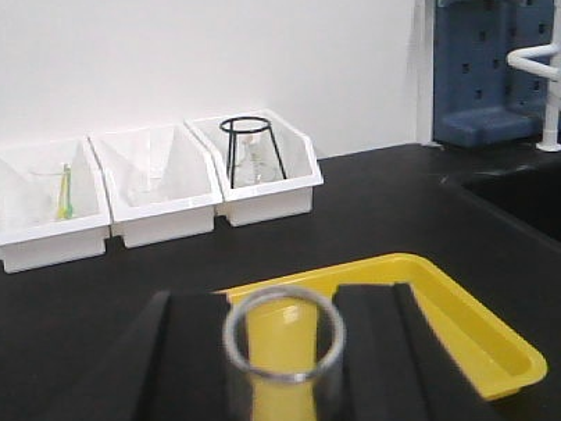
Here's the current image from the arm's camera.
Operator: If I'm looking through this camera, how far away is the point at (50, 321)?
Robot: 0.821m
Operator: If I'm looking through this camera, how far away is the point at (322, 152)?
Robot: 1.284m
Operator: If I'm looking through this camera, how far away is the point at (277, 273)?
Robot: 0.899m
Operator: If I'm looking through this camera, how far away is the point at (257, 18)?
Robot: 1.142m
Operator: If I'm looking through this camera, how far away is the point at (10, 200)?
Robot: 1.049m
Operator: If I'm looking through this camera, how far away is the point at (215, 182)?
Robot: 0.990m
